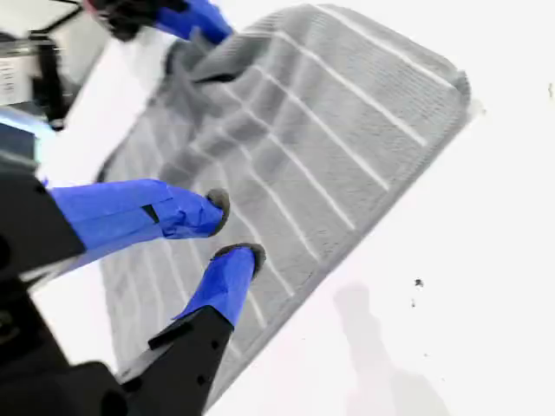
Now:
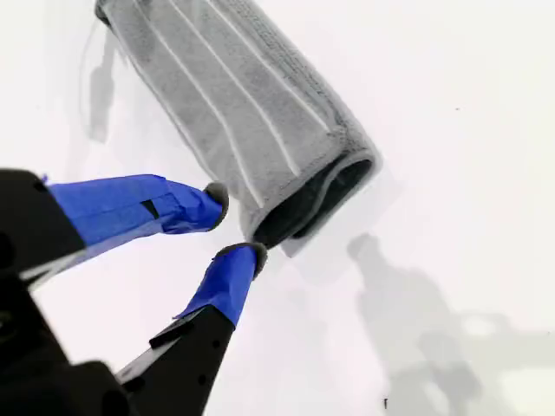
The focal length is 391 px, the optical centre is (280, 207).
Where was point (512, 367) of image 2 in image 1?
out of view
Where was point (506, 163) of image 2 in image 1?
[327, 385]
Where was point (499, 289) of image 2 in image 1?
out of view
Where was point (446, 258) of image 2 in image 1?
out of view
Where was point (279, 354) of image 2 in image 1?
out of view
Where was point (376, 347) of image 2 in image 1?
out of view
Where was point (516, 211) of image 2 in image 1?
out of view
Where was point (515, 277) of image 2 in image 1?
out of view
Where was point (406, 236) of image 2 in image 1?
out of view
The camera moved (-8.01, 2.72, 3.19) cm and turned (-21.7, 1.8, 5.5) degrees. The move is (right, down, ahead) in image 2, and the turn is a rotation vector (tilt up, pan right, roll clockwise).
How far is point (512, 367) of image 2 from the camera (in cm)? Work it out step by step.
Match in image 1: out of view, so can't triangulate
Depth by eye ~ 17.3 cm
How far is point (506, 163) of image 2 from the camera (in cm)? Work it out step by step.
Match in image 1: (327, 385)
Lens distortion: small
Corrected for the turn = (327, 385) rotated by (21.7, -1.8, -5.5) degrees = (319, 222)
Shift in x = 319 - 506 = -187 px
Pixels from centre = 319 - 280 = 39 px
Depth = (focal length * move right - pixels from centre * move ahead) / shift = (391 * (-8.01) - 39 * 3.19) / (-187) = (-3131.91 - 124.41) / (-187) = -3256.32 / (-187) = 17.4 cm
